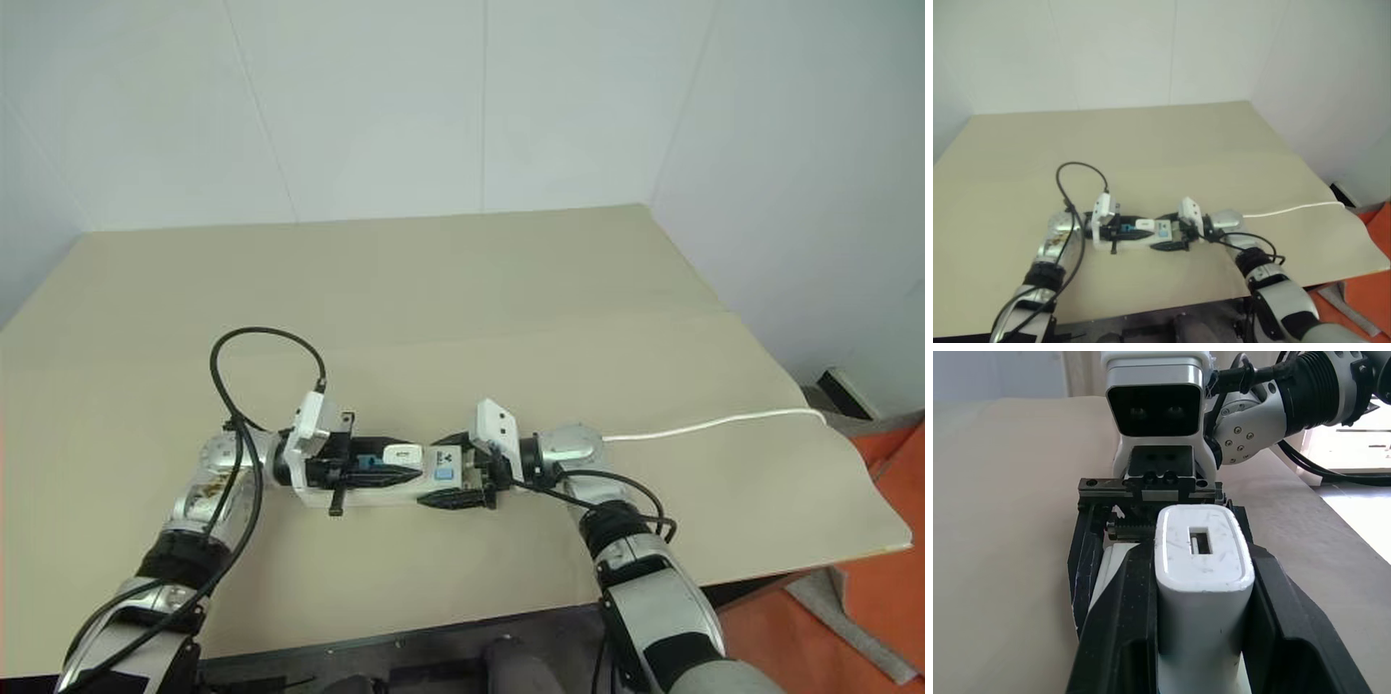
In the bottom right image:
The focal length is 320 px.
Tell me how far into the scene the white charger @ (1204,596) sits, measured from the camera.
6.6 cm
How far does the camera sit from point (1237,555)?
7.3 cm
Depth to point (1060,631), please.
15.6 cm
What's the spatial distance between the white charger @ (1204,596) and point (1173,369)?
9.8 cm
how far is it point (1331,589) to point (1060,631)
15.7 cm
